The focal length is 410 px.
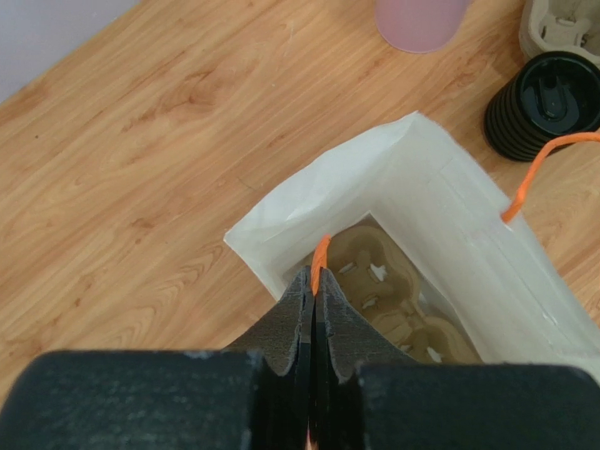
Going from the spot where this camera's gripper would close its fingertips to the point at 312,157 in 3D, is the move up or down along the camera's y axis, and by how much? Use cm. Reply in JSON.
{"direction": "up", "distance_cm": 9.8}

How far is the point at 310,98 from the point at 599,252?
1.203 ft

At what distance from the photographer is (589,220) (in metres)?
0.43

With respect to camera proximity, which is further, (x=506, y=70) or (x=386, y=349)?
(x=506, y=70)

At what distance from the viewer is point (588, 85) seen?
377mm

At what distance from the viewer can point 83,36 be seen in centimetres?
51.4

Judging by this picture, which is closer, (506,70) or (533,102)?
(533,102)

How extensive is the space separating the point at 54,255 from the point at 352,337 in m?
0.49

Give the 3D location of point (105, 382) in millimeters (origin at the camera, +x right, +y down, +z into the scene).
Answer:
(-15, 12, 32)

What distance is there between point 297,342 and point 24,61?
1.865 ft

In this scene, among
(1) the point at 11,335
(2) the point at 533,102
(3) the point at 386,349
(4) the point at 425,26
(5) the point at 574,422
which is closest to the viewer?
(5) the point at 574,422

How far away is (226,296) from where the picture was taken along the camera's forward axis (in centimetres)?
45.4

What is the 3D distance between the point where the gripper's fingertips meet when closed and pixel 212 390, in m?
0.12

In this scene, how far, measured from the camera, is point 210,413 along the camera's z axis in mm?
30

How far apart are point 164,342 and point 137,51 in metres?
0.35

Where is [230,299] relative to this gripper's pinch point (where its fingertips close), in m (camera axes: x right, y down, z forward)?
(-0.082, 0.062, 0.304)

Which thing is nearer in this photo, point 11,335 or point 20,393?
point 20,393

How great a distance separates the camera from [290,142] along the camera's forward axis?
0.48 meters

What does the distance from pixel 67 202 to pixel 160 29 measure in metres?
0.24

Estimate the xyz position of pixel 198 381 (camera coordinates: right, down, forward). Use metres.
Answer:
(-0.008, 0.012, 0.032)

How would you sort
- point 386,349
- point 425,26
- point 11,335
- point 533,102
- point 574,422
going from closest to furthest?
1. point 574,422
2. point 386,349
3. point 533,102
4. point 425,26
5. point 11,335

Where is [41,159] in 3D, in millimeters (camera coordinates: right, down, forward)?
(-312, -79, 500)

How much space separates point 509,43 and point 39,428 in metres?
0.57

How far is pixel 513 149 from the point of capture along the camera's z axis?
421 mm

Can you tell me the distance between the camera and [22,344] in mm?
466

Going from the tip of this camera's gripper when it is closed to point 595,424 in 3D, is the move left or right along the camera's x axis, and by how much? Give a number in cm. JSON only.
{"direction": "right", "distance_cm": 1.6}

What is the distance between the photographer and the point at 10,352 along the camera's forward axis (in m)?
0.47
